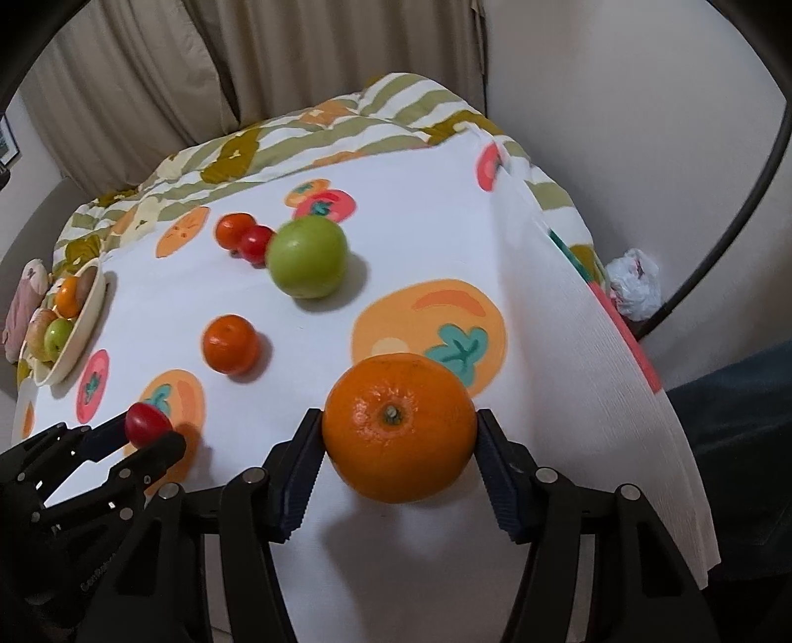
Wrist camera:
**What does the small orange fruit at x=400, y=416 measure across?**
5.3 cm, roughly.

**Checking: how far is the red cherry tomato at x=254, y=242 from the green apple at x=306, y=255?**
Roughly 7.9 cm.

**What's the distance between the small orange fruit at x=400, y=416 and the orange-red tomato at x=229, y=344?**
approx 11.6 cm

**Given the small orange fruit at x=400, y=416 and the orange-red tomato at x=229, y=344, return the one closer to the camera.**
Should be the small orange fruit.

